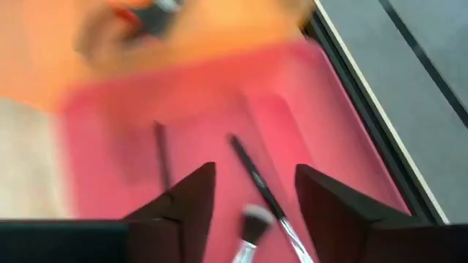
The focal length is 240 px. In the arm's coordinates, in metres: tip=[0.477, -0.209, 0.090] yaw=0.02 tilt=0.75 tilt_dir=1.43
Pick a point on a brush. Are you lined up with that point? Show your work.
Brush: pixel (259, 218)
Going straight down, the gripper lands at: (229, 197)
Gap right in the picture ~ 0.024 m
Gap up in the picture ~ -0.017 m
Picture right, in the arm's axes = (cos(yaw), sin(yaw)) = (cos(0.02), sin(0.02)) = (1.000, 0.020)
Picture up, in the arm's axes = (-sin(yaw), cos(yaw)) = (-0.020, 1.000)
Move = gap right * picture right + gap up * picture up = 0.024 * (1.000, 0.020) + (-0.017) * (-0.020, 1.000) = (0.024, -0.017) m
Goal = tip + move = (0.477, -0.209) + (0.024, -0.017) = (0.501, -0.226) m
Length of the move = sqrt(0.024**2 + (-0.017)**2) = 0.029 m
Lined up (within 0.02 m)? 0.029 >= 0.02, so no
